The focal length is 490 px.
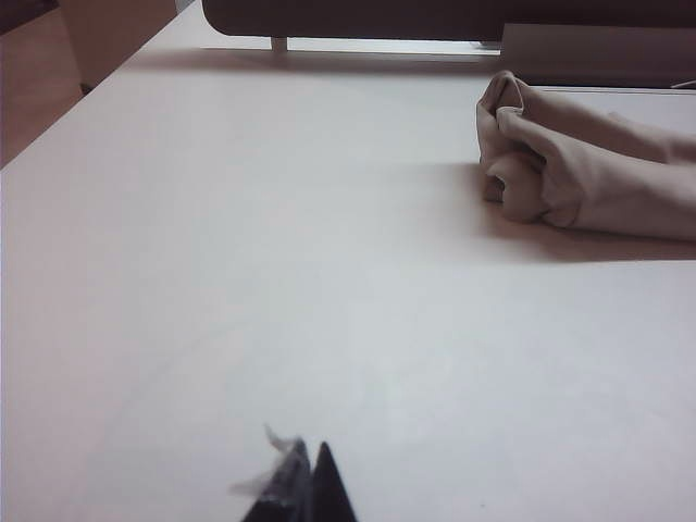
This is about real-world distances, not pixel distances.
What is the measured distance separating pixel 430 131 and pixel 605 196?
220 mm

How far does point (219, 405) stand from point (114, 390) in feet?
0.178

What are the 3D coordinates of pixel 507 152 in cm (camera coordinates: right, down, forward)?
(11.1, -8.1, 36.7)

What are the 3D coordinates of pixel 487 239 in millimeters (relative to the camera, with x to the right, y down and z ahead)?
(94, -16, 357)

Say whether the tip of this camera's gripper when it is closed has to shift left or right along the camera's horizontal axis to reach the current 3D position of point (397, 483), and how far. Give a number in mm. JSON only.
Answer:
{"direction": "right", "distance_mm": 26}

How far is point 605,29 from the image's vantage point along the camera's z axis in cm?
67.7

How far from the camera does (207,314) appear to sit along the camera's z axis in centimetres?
29.1

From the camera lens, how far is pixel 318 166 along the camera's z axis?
1.458ft

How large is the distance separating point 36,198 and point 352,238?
256 mm

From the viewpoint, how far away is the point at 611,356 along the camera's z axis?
27.1 cm

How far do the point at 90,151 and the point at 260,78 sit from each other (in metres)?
0.252

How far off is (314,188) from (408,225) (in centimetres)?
9.2

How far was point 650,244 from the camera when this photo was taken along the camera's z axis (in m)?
0.357

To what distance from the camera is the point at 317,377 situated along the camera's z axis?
0.256 metres

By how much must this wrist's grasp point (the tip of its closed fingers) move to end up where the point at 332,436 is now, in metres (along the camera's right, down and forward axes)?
(-0.002, 0.043, 0.134)

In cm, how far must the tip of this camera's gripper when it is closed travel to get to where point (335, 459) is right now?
13.5

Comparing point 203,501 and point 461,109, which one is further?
point 461,109

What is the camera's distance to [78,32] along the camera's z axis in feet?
5.715

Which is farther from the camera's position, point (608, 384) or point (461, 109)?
point (461, 109)

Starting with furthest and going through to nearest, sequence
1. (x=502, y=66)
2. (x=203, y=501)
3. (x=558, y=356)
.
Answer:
1. (x=502, y=66)
2. (x=558, y=356)
3. (x=203, y=501)

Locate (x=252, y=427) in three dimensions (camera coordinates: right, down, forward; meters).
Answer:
(-0.049, 0.078, 0.232)

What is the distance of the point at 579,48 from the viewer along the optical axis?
68.9cm

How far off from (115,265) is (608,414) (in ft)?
0.993

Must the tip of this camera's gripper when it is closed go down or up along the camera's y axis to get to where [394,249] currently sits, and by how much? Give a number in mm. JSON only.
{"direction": "up", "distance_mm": 47}

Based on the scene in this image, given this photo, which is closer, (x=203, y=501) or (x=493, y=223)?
(x=203, y=501)

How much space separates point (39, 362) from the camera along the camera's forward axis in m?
0.261

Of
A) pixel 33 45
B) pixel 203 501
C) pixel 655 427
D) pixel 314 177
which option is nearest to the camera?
pixel 203 501
